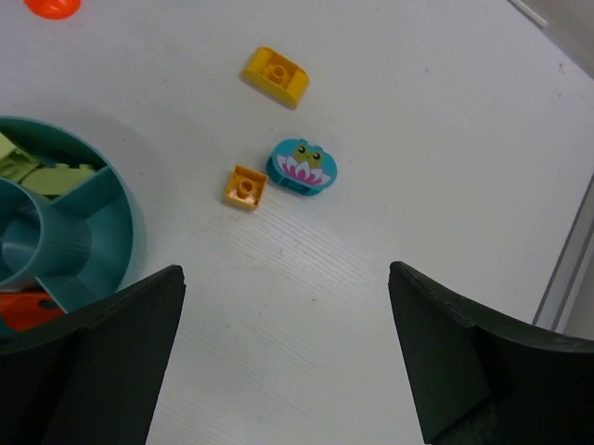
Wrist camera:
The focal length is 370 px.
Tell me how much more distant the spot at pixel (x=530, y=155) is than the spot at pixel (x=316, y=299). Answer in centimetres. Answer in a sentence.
I'd say 9.4 cm.
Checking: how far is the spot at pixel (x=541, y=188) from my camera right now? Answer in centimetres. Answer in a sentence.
It's 45.0 cm away.
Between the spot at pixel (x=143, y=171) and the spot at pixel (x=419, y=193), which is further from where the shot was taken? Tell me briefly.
Looks like the spot at pixel (x=419, y=193).
